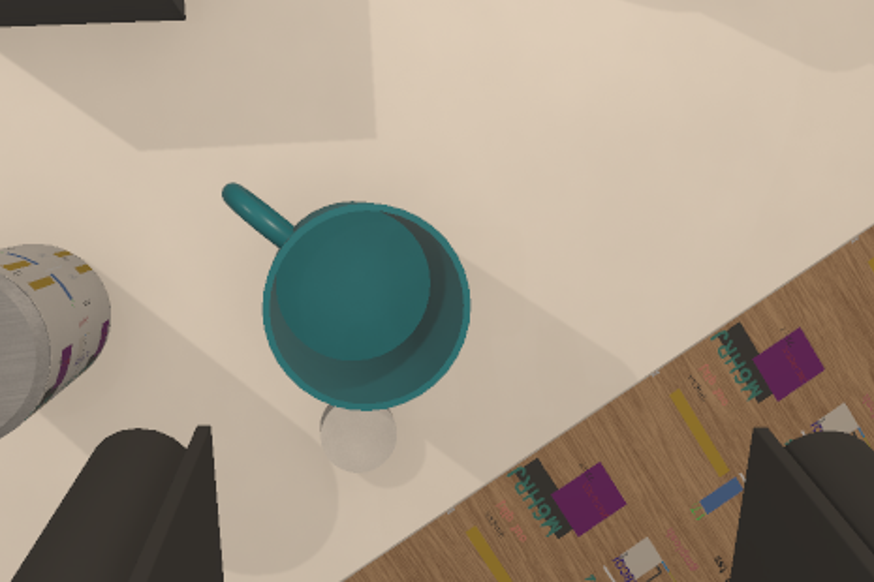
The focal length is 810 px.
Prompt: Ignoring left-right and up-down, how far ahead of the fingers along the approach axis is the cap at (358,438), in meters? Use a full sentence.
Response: In the gripper's forward direction, the gap from the tips to the cap at (358,438) measures 0.282 meters.

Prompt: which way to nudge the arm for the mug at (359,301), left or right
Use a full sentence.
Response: Aligning the TCP with the mug at (359,301) requires a shift to the left.

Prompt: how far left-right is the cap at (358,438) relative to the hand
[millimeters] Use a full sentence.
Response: Compared with the fingertips, the cap at (358,438) sits off to the side by 28 millimeters left.

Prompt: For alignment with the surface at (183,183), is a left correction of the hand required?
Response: Yes

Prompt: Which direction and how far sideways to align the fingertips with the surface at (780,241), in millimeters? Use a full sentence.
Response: Seen from the wrist camera, the surface at (780,241) is offset from the fingertips by 205 millimeters right.

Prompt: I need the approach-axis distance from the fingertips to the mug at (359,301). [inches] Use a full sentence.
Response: Ignoring sideways offset, the mug at (359,301) is ahead of the fingertips along the tool axis by 12.2 inches.

